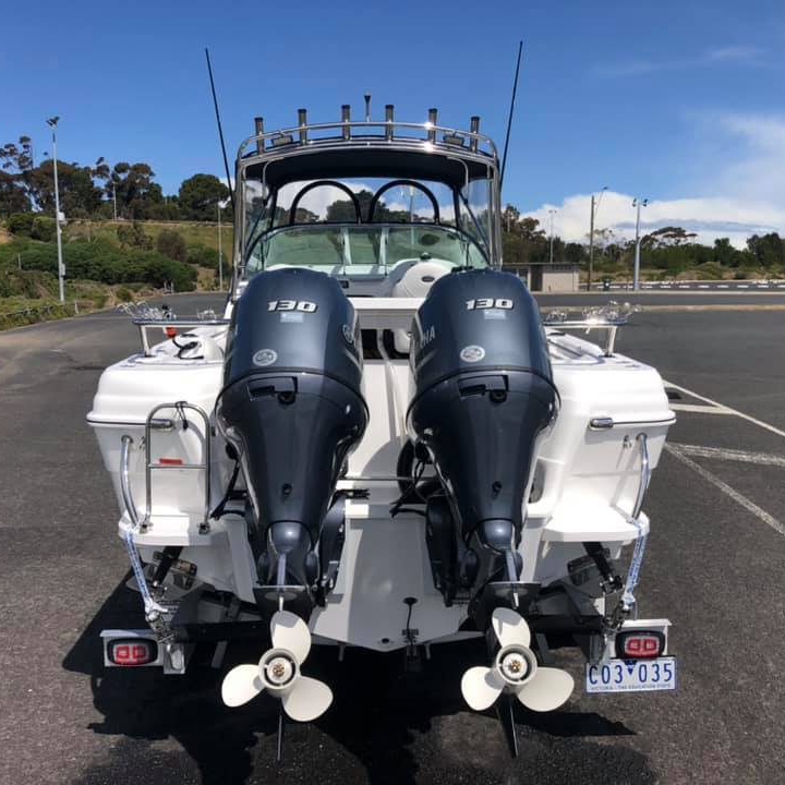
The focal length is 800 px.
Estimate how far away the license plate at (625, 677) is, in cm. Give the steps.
Opposite edges: (585, 677), (676, 672)
Physical size ~ 36.2 cm
Apparent size = sqrt((676 - 585)**2 + (677 - 672)**2) = 91 px
Depth = focal length * physical size / apparent size = 800 * 36.2 / 91 = 318.2 cm
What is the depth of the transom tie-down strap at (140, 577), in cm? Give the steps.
Opposite edges: (131, 529), (157, 619)
Physical size ~ 34.5 cm
Apparent size = sqrt((157 - 131)**2 + (619 - 529)**2) = 94 px
Depth = focal length * physical size / apparent size = 800 * 34.5 / 94 = 293.6 cm
